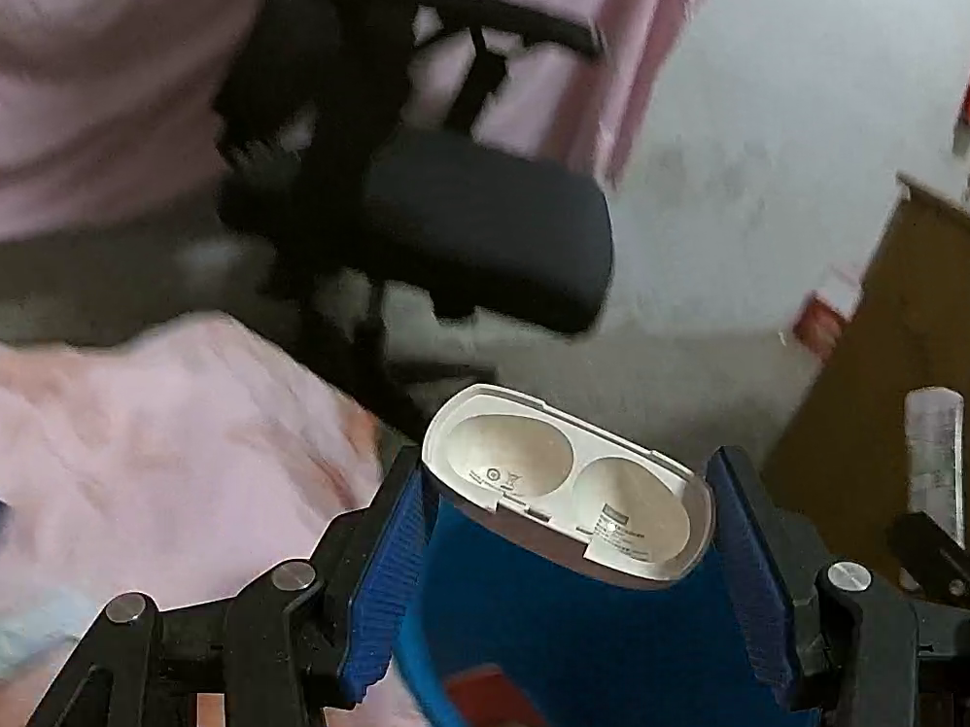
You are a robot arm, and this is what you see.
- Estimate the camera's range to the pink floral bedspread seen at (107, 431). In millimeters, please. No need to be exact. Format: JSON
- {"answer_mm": 186}
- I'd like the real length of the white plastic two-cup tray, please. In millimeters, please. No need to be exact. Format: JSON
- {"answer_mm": 59}
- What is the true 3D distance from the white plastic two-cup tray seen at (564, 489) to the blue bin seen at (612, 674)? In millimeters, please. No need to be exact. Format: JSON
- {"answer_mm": 404}
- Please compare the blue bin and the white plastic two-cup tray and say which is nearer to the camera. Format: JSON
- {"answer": "white plastic two-cup tray"}
